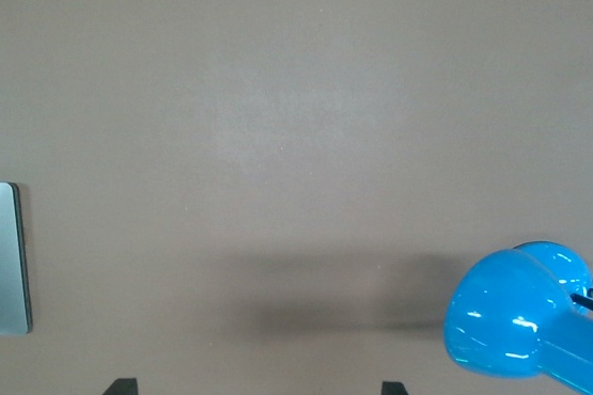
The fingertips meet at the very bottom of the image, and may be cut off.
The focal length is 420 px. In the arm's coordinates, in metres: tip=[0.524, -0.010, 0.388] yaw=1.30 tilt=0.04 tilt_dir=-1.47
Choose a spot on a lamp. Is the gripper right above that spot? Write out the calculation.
Lamp: at (515, 322)
Where the gripper would land: (292, 245)
Gap right in the image ≈ 0.178 m
Gap up in the image ≈ -0.026 m
Image right, in the arm's axes = (cos(yaw), sin(yaw)) = (cos(1.30), sin(1.30)) = (0.267, 0.964)
Image up, in the arm's axes = (-sin(yaw), cos(yaw)) = (-0.964, 0.267)
Move = gap right × image right + gap up × image up = 0.178 × (0.267, 0.964) + (-0.026) × (-0.964, 0.267) = (0.073, 0.165) m
New position = tip + move = (0.524, -0.010) + (0.073, 0.165) = (0.597, 0.155) m
Distance to move = √(0.073² + 0.165²) = 0.180 m
Lined up (within 0.02 m)? 0.180 ≥ 0.02, so no
